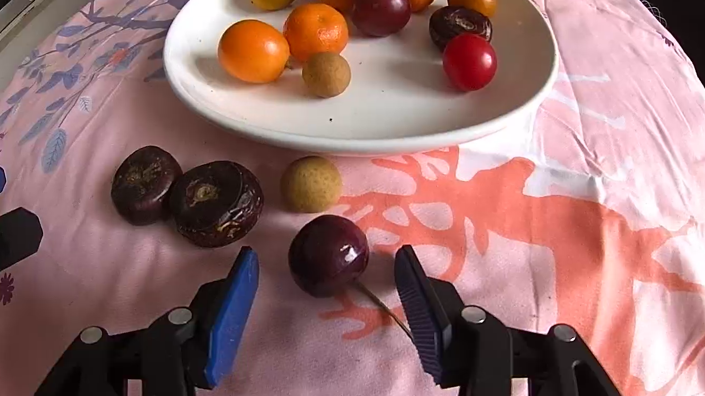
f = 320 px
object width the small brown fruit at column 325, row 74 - 2.5 cm
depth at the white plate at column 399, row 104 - 16.6 cm
